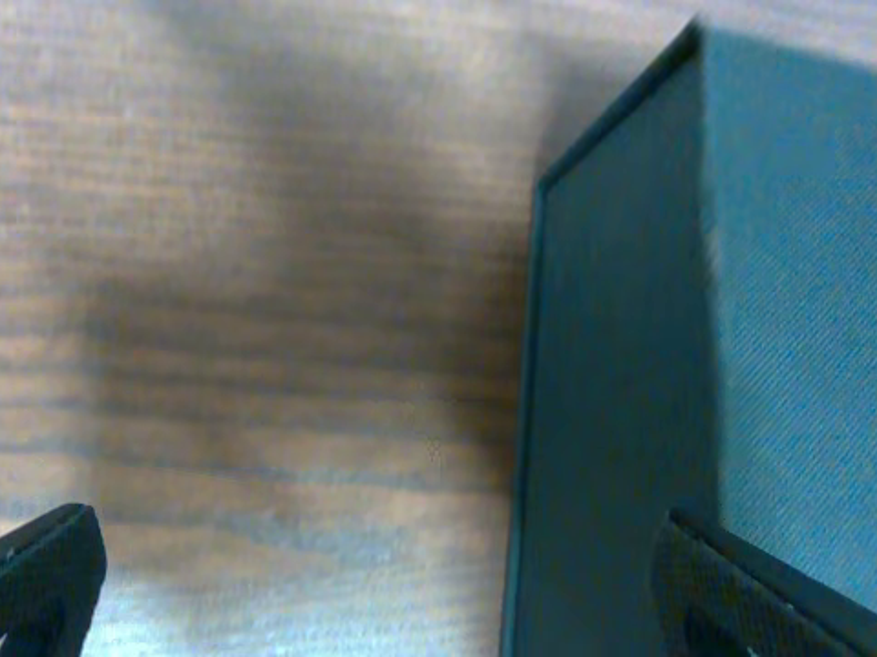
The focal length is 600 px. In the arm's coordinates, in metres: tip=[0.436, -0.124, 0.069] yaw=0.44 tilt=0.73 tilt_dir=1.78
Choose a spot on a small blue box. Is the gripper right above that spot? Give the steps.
Small blue box: pixel (739, 356)
Going straight down, the gripper lands at: (313, 514)
Gap right in the picture ≈ 0.066 m
Gap up in the picture ≈ 0.031 m
Picture right, in the arm's axes = (cos(yaw), sin(yaw)) = (cos(0.44), sin(0.44)) = (0.905, 0.426)
Picture up, in the arm's axes = (-sin(yaw), cos(yaw)) = (-0.426, 0.905)
Move = gap right * picture right + gap up * picture up = 0.066 * (0.905, 0.426) + 0.031 * (-0.426, 0.905) = (0.047, 0.056) m
New position = tip + move = (0.436, -0.124) + (0.047, 0.056) = (0.483, -0.068) m
Distance to move = sqrt(0.047^2 + 0.056^2) = 0.073 m
Lined up (within 0.02 m)? 0.073 >= 0.02, so no
